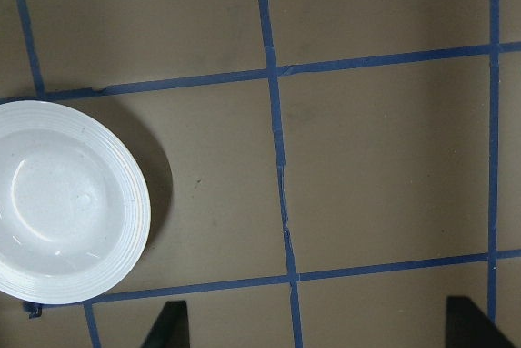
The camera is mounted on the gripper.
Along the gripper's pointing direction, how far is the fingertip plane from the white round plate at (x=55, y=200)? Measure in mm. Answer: 300 mm
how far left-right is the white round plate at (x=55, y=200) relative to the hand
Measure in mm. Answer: left: 263 mm
